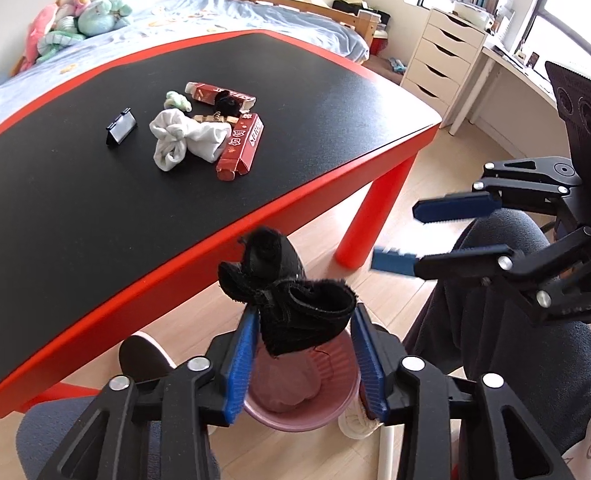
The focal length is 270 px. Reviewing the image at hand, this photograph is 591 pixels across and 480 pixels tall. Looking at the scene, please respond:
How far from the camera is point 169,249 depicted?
174 mm

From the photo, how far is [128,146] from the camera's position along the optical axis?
0.227 meters

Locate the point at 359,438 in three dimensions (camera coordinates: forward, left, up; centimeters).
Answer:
(46.0, -13.2, -42.2)

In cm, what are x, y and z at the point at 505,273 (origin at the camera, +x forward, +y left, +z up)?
(9.8, -9.6, -1.5)

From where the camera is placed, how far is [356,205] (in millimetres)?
876

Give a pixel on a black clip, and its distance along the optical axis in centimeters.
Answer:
(121, 127), 22.5 centimeters

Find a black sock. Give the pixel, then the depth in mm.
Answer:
[287,291], 109 mm

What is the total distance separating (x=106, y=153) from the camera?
0.219m

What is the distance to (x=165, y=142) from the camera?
0.650 ft

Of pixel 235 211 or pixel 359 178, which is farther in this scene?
pixel 359 178

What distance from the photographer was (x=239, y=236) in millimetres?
194

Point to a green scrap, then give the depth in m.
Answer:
(178,100), 0.256 m

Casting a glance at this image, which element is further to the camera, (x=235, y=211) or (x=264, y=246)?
(x=235, y=211)

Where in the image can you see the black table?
[78,211]

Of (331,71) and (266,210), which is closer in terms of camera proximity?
(266,210)

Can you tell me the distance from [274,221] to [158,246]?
90 millimetres

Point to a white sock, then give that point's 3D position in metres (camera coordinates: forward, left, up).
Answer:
(185,138), at (0.207, 0.093, 0.086)

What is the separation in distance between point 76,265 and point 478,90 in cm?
170.2

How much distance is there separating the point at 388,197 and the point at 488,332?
0.348m

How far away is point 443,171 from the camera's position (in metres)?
1.109

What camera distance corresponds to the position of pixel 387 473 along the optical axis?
1.349ft

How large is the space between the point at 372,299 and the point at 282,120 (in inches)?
21.65

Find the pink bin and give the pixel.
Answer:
(301, 416)
